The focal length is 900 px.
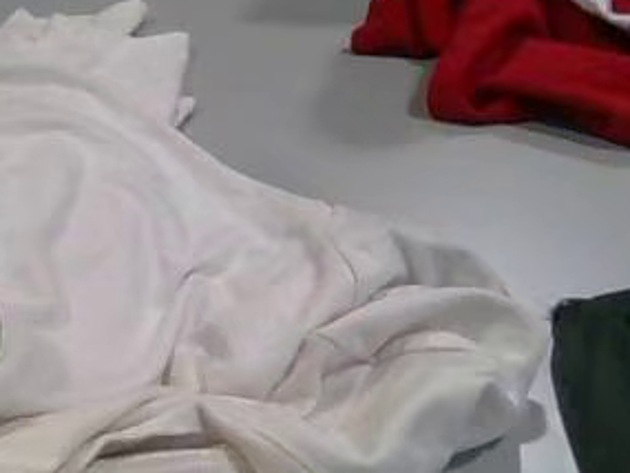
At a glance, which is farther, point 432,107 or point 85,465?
point 432,107

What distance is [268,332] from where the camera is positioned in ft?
0.954

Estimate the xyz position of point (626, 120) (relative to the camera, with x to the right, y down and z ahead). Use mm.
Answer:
(143, -54, 442)

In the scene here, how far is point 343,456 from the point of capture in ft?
0.761

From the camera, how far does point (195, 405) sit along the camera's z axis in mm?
252

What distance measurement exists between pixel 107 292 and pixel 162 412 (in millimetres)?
89

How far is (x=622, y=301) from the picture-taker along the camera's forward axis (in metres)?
0.096

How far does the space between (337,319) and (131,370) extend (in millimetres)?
67

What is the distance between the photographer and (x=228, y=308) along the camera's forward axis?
1.030ft

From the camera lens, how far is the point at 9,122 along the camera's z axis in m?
0.424

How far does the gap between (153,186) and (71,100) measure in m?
0.104

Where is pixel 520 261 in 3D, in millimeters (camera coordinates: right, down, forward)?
(79, 10, 369)

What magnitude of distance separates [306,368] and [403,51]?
32.2 centimetres

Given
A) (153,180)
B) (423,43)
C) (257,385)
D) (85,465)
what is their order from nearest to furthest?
1. (85,465)
2. (257,385)
3. (153,180)
4. (423,43)

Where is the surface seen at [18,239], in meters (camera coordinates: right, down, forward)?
(-0.113, 0.001, 0.333)

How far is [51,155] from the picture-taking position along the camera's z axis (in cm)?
39.4

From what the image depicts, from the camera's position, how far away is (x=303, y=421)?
9.75 inches

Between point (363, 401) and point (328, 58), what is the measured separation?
13.49 inches

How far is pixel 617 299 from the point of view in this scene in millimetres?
97

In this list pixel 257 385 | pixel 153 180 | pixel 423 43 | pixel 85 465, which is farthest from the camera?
pixel 423 43

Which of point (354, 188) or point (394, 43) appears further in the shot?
point (394, 43)
